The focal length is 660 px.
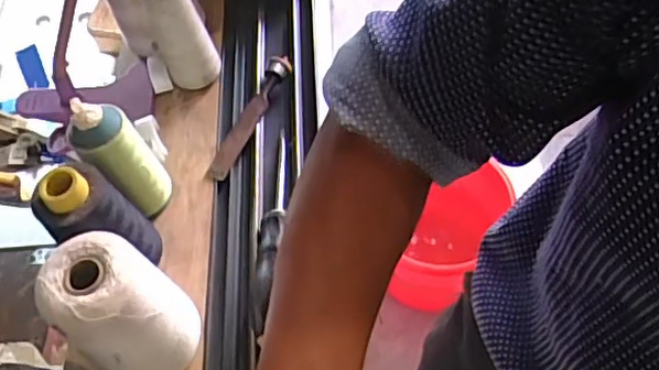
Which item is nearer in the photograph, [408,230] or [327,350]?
[327,350]

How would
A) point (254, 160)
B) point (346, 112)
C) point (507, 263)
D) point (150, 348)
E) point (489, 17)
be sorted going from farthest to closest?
1. point (254, 160)
2. point (507, 263)
3. point (150, 348)
4. point (346, 112)
5. point (489, 17)

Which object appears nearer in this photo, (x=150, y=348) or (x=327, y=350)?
(x=327, y=350)

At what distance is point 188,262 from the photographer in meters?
0.491

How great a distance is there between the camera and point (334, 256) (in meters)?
0.360

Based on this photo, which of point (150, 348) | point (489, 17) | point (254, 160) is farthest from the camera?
point (254, 160)

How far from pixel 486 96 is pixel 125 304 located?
22.3 centimetres

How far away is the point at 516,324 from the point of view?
46.5 cm

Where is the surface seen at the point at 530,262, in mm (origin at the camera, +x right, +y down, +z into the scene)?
(144, 56, 476)

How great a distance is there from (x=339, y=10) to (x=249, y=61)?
143.6 cm

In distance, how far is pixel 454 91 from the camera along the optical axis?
33.4cm

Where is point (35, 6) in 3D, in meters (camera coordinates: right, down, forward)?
(-0.440, -0.268, 0.992)

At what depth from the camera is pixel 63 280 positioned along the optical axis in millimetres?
368

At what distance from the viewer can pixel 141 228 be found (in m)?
0.462

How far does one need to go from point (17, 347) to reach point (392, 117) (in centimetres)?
48.8

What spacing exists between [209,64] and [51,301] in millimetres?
263

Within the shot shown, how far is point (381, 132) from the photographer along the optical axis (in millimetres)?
350

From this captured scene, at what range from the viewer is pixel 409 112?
13.67 inches

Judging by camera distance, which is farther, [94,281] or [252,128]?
[252,128]

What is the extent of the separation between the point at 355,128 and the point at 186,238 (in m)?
0.203

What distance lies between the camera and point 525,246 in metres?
0.480

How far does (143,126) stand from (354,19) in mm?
1520

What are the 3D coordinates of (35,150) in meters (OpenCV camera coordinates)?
(-0.378, -0.045, 0.853)
